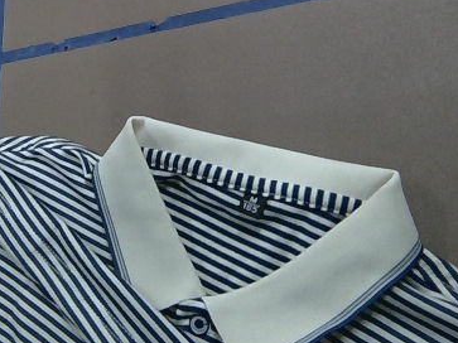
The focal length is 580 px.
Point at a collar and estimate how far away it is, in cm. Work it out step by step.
Position in the image: (266, 319)
Edge pixels: (108, 227), (387, 287)
Span in pixels = sqrt((387 - 108)^2 + (287 - 227)^2) = 285 px
Actual span: about 16.2 cm
Distance from the camera = focal length * actual span / span in pixels = 580 * 16.2 / 285 = 33.0 cm
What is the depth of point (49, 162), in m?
0.39
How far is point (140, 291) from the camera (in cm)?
34.3
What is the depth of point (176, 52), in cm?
39.4
